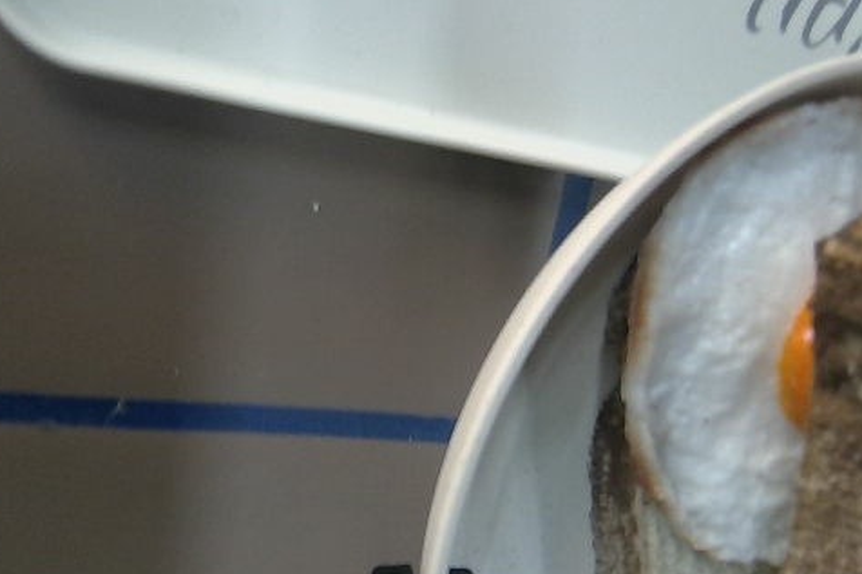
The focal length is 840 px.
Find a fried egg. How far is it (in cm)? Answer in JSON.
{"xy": [714, 368], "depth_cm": 15.8}
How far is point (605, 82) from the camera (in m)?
0.269
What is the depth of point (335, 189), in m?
0.262
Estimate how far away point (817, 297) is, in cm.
15.5
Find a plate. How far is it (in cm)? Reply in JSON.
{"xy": [540, 24], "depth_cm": 25.9}
